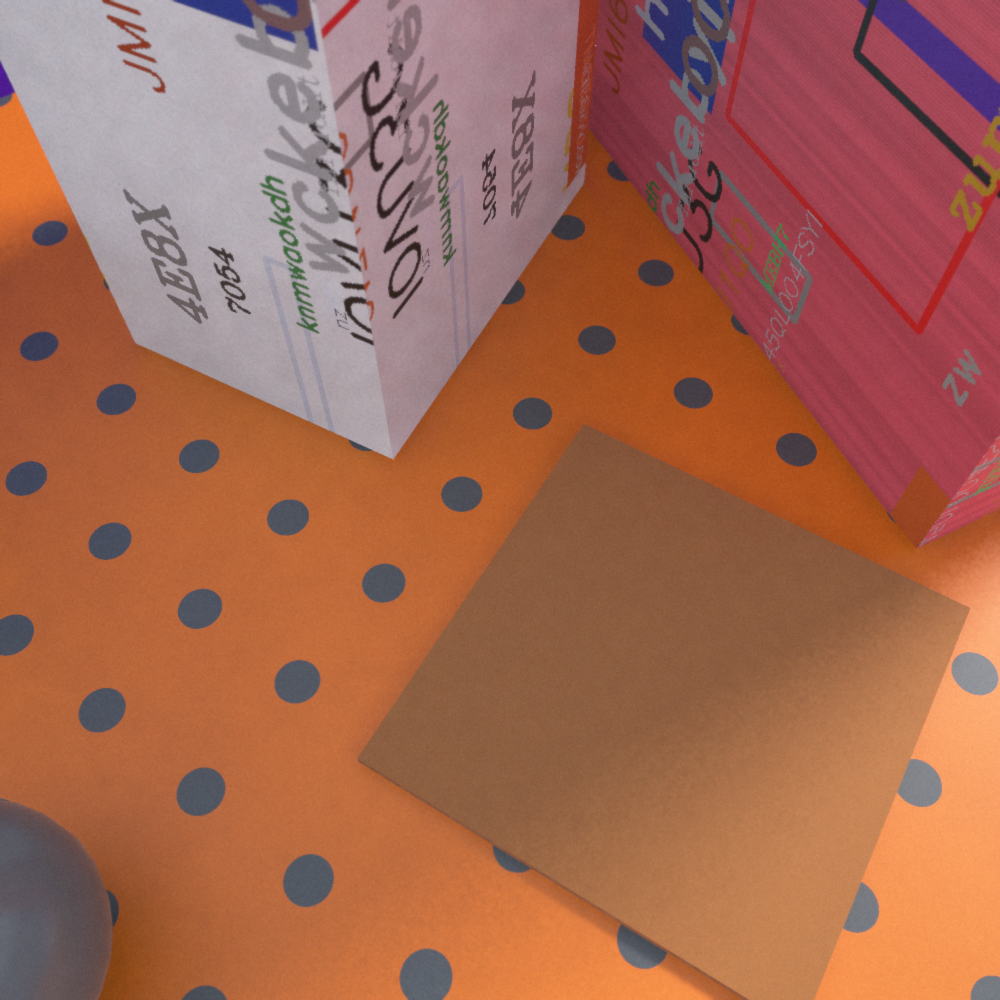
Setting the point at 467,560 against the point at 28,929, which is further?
the point at 467,560

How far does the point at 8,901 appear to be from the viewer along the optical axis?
0.448 feet

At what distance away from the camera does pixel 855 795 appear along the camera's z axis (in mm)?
178

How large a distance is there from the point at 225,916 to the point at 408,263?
11.6 cm

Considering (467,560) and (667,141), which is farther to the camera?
(667,141)

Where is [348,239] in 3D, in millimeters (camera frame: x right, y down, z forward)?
(-24, -41, 163)

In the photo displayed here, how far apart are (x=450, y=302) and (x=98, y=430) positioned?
0.081m

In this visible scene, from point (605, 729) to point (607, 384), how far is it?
7.9 centimetres

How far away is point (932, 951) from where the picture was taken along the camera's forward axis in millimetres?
168

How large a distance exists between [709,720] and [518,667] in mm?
36

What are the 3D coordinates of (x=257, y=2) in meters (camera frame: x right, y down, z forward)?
(-0.031, -0.064, 0.132)

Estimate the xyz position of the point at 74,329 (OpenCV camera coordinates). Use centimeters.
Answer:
(-9.7, -3.9, 23.6)

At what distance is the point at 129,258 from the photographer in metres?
0.202

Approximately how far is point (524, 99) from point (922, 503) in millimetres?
110

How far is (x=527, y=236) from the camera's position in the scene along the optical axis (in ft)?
0.774

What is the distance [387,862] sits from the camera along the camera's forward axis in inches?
6.89

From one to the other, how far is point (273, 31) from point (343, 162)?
20 mm

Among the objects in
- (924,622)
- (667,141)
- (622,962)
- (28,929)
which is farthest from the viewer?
(667,141)

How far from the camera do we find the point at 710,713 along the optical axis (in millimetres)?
186

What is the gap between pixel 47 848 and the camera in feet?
0.480

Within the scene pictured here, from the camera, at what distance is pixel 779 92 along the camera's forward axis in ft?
0.622

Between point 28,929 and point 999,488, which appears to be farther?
point 999,488

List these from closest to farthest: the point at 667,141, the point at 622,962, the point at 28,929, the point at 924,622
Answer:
1. the point at 28,929
2. the point at 622,962
3. the point at 924,622
4. the point at 667,141
